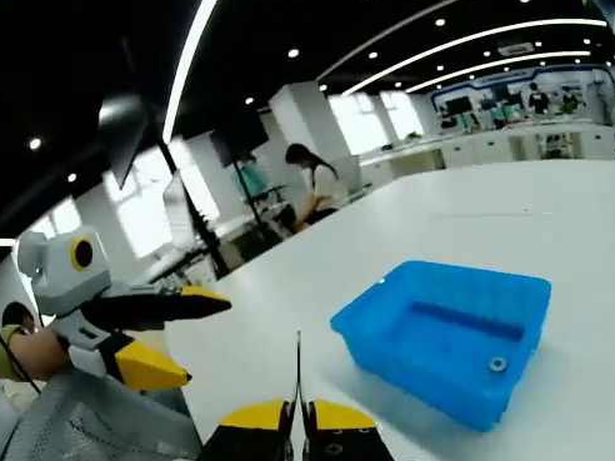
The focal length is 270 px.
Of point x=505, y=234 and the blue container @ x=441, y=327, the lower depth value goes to the blue container @ x=441, y=327.
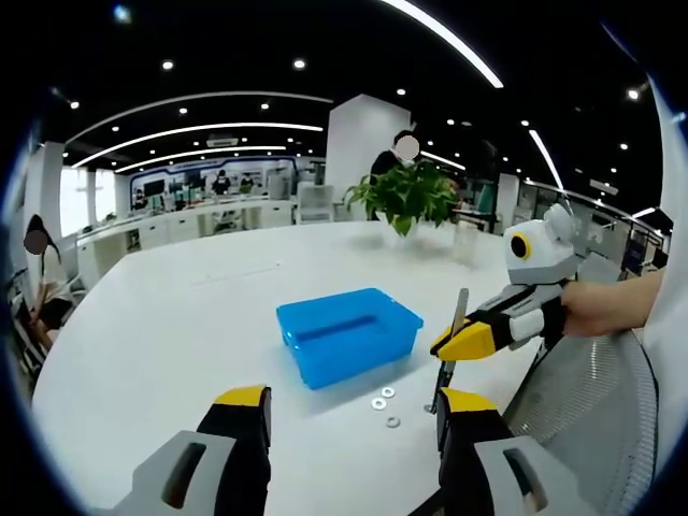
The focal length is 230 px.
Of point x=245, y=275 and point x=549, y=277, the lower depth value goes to point x=549, y=277.
